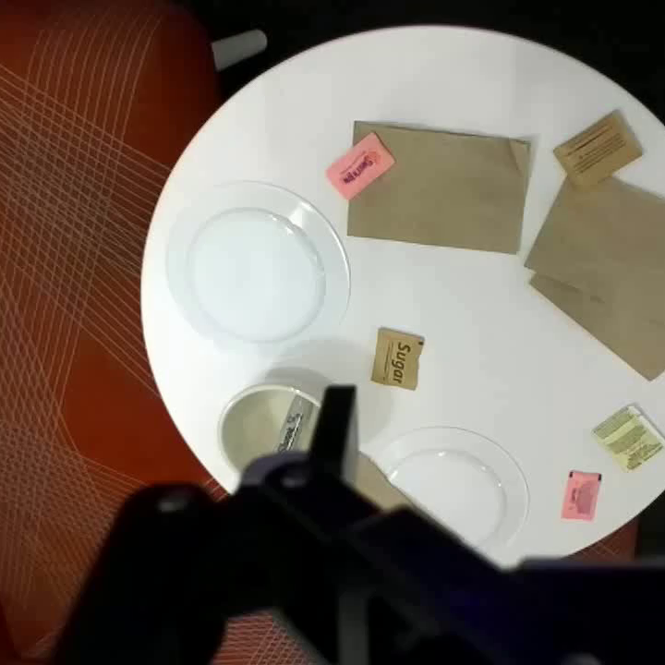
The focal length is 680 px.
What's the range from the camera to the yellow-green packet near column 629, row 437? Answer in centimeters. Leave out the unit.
72.4
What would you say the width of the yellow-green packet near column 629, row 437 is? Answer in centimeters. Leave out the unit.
5.3
